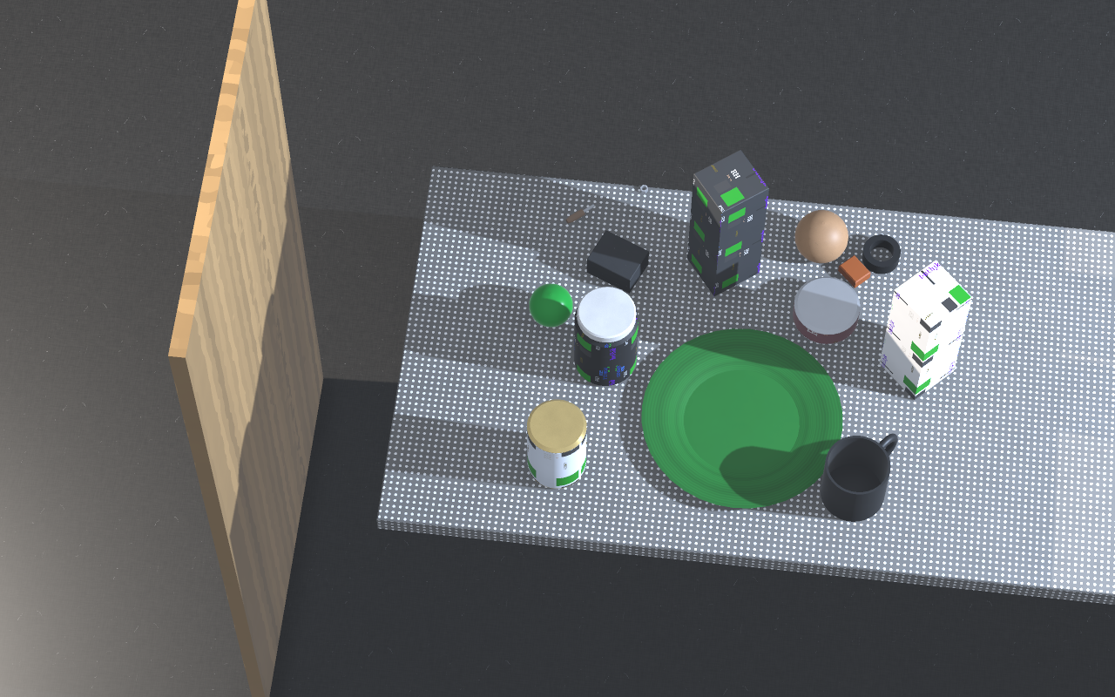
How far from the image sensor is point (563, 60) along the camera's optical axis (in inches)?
191.90

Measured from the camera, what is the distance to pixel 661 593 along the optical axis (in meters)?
4.429

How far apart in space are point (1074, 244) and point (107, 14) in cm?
177.8

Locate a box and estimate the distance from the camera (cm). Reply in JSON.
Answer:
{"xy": [925, 329], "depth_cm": 366.6}

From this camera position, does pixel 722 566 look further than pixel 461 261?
Yes

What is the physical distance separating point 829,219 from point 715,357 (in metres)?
0.235

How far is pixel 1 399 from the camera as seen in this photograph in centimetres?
458.2

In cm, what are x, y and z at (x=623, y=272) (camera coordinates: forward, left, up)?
(386.9, -8.5, 9.9)

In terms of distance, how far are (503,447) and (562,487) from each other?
0.096 m

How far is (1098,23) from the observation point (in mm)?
4908

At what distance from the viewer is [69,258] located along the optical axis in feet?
15.418

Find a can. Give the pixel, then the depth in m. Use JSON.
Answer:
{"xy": [826, 310], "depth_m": 3.843}

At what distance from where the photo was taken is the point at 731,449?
3.784 m

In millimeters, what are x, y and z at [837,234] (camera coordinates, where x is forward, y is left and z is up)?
(3865, -362, 147)

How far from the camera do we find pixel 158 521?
4485 millimetres

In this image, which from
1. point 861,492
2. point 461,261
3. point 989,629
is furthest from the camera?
point 989,629

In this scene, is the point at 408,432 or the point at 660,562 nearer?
the point at 408,432

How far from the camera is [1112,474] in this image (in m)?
3.771

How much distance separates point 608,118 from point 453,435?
1152mm
